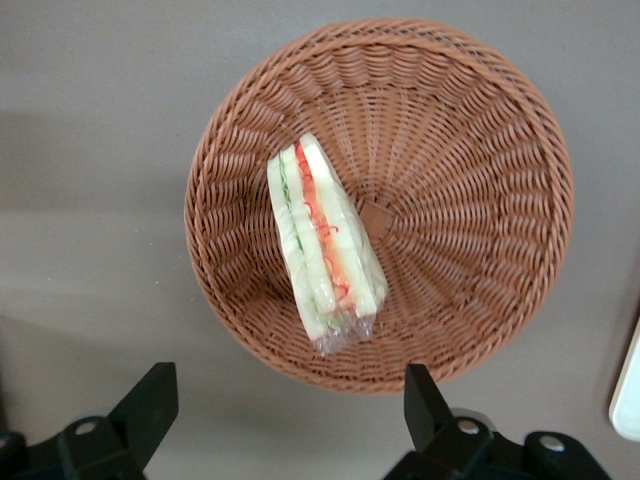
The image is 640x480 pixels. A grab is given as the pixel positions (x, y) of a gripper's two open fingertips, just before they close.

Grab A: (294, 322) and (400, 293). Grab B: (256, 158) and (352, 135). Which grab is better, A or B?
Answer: A

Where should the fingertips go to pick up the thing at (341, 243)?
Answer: [[280, 297], [382, 249]]

